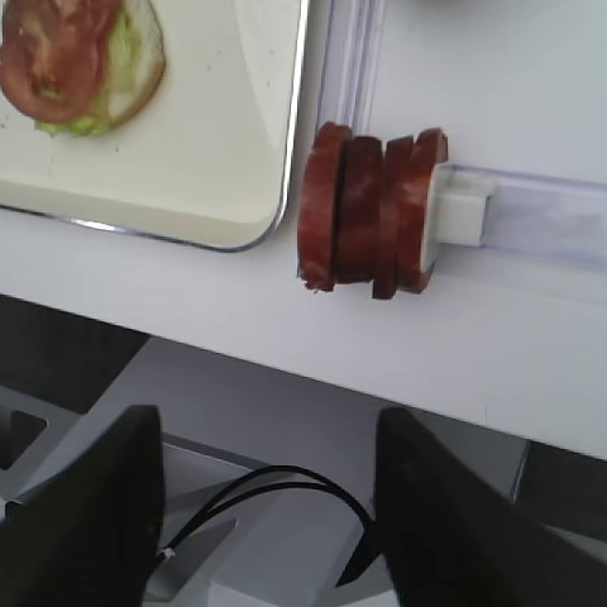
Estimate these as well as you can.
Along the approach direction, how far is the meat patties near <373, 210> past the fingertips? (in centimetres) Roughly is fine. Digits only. 12
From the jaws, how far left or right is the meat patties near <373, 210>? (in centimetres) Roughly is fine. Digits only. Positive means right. 4
